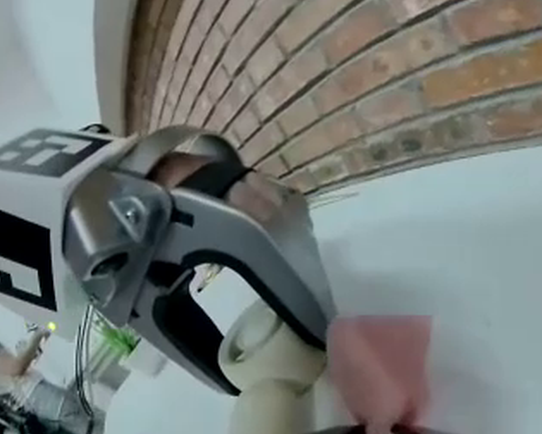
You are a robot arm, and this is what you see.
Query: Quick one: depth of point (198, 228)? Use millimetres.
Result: 123
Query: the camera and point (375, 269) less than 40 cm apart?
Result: yes
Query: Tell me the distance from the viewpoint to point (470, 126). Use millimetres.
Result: 267
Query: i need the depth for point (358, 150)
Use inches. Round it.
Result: 17
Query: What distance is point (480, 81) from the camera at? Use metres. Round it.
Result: 0.23
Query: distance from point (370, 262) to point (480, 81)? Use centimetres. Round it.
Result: 25
